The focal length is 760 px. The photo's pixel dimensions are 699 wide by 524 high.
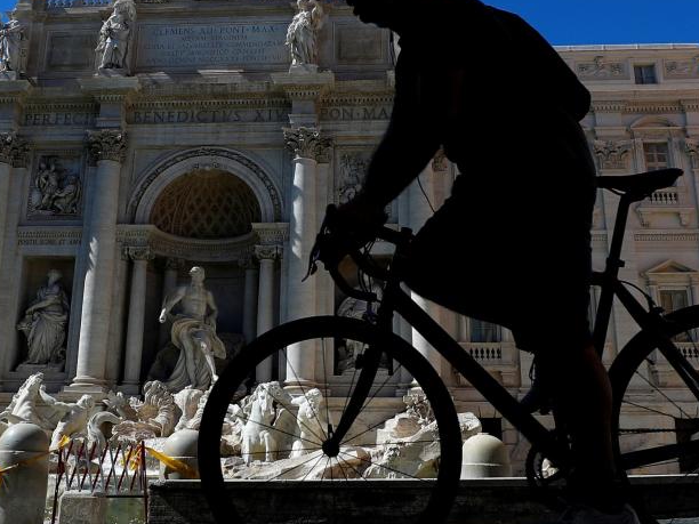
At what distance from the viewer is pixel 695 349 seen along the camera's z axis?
127 inches

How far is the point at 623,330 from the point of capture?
850 inches

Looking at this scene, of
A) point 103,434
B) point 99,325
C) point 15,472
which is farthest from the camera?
point 99,325

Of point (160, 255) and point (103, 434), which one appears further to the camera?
point (160, 255)

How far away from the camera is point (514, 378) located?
22.5 meters

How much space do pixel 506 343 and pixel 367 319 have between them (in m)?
20.4

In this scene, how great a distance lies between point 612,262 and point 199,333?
63.2 feet

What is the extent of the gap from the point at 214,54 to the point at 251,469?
16570 millimetres

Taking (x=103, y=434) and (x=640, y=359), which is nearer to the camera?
(x=640, y=359)

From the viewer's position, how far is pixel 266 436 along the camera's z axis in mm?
13265

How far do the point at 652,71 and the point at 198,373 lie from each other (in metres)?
18.2

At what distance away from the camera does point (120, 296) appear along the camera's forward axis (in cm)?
2268

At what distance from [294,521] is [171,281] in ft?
65.8

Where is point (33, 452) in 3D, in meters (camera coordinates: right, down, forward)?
(-3.93, 2.38, 9.15)

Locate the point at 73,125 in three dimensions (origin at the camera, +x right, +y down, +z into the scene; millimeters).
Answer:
(-9058, -4503, 24287)

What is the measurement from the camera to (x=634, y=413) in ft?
13.5

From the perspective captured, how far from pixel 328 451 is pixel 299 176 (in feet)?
66.8

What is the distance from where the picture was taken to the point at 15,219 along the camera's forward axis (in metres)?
23.4

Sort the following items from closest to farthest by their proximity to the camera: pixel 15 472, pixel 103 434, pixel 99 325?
pixel 15 472
pixel 103 434
pixel 99 325

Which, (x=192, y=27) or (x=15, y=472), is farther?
(x=192, y=27)

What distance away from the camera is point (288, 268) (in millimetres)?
22378

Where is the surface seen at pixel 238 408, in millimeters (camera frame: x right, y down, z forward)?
(-2491, 3255, 16741)

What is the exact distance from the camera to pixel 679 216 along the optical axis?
2496 centimetres
